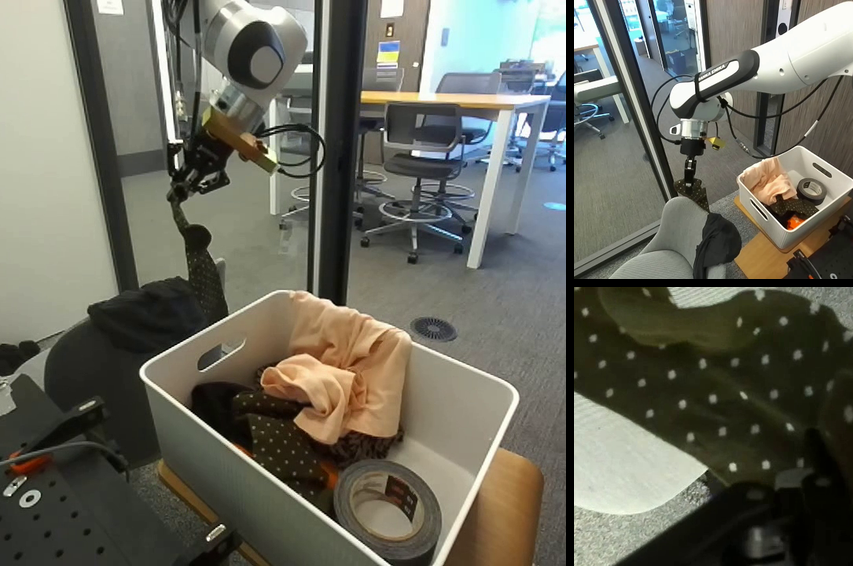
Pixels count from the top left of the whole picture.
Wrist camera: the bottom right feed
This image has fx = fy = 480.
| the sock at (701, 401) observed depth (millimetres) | 180 |
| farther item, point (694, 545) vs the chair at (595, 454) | chair at (595, 454) |
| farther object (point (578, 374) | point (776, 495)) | point (578, 374) |
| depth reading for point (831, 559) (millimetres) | 90 |
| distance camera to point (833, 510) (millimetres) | 110 |
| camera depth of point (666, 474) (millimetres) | 753 |
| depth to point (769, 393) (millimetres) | 170 |
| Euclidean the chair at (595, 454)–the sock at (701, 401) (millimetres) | 508 |
